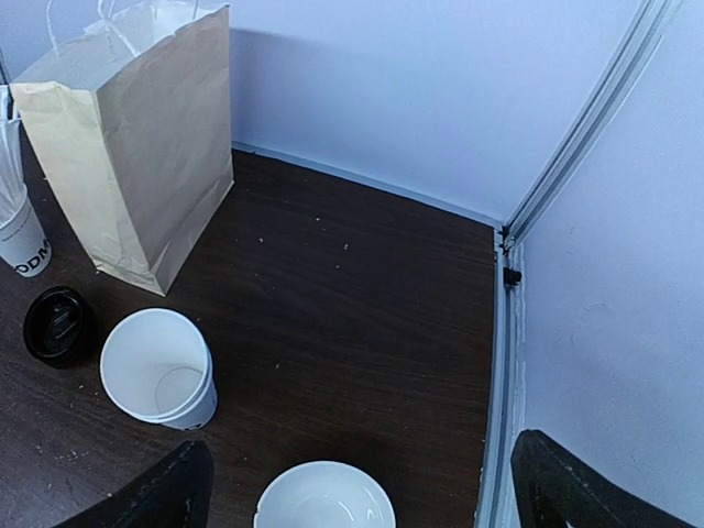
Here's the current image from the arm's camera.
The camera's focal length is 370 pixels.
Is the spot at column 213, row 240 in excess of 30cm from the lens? Yes
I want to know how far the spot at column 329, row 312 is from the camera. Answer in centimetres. 43.8
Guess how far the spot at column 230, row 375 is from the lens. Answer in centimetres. 36.9
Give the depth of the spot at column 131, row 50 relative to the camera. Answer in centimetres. 28.7
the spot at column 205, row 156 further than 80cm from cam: No
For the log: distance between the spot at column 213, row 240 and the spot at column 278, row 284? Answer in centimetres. 10.9
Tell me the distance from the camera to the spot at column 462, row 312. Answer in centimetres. 47.5
